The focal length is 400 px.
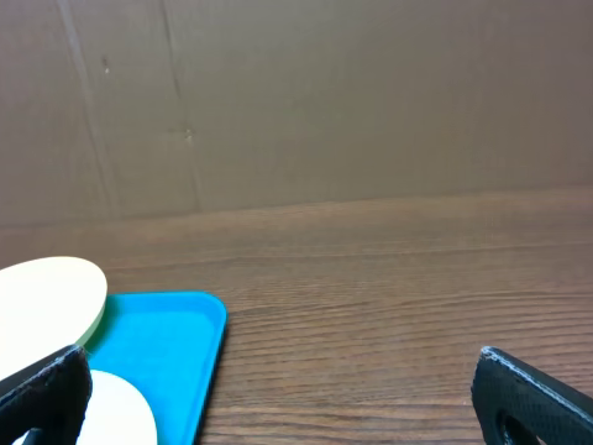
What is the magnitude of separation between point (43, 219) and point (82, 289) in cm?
33.0

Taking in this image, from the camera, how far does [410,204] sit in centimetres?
59.7

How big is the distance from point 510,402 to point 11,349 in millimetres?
426

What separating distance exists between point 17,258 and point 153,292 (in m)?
0.25

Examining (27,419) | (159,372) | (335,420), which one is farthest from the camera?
(159,372)

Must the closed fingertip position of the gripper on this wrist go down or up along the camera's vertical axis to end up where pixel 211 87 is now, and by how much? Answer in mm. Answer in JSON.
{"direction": "up", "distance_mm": 227}

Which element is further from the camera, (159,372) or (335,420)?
(159,372)

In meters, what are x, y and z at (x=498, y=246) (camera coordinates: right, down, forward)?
(0.235, 0.028, 0.476)

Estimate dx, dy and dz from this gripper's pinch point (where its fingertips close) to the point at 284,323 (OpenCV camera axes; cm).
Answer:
(-0.7, 6.2, 28.9)

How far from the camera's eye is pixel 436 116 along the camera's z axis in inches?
22.72

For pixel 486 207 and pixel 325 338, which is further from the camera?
pixel 486 207

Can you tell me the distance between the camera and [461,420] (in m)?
0.28

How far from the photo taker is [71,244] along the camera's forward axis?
571 millimetres

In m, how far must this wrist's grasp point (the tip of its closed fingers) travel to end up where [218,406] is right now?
0.24

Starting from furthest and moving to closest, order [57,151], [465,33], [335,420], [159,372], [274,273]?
[57,151]
[465,33]
[274,273]
[159,372]
[335,420]

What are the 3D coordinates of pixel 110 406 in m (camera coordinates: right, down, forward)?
(-0.139, 0.137, 0.291)

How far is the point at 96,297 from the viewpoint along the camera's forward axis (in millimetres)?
386

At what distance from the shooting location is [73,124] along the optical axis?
1.931ft

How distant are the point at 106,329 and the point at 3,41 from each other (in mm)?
450

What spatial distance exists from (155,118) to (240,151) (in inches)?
5.30

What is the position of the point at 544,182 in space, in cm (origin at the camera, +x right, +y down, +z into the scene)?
(37.3, -6.1, 61.8)

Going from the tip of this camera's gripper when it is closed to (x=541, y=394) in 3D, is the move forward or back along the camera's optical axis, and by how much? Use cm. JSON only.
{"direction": "back", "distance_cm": 2.2}

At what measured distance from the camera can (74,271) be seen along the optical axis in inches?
16.72

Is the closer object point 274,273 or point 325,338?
point 325,338

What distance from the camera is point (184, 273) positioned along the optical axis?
477mm

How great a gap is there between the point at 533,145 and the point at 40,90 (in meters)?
0.72

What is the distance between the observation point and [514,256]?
0.46 m
